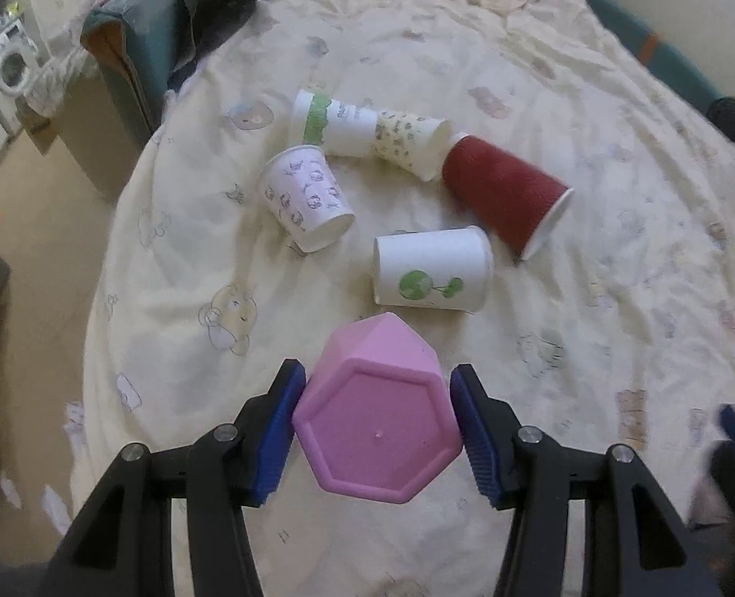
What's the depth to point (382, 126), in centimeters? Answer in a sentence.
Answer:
Along the camera's viewing axis, point (382, 126) is 29.9 cm out.
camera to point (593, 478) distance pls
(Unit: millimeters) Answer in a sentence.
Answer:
Point (593, 478) sits 59 mm from the camera.
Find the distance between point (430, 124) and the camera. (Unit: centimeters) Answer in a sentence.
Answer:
Seen from the camera, point (430, 124) lies at a depth of 28.1 cm.
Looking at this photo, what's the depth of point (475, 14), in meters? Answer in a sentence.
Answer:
From where the picture was taken, point (475, 14) is about 0.594 m away.
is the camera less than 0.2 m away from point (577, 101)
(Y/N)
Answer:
N.
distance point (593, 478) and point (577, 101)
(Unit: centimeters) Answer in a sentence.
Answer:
Going straight from point (593, 478) to point (577, 101) covers 61.7 cm.
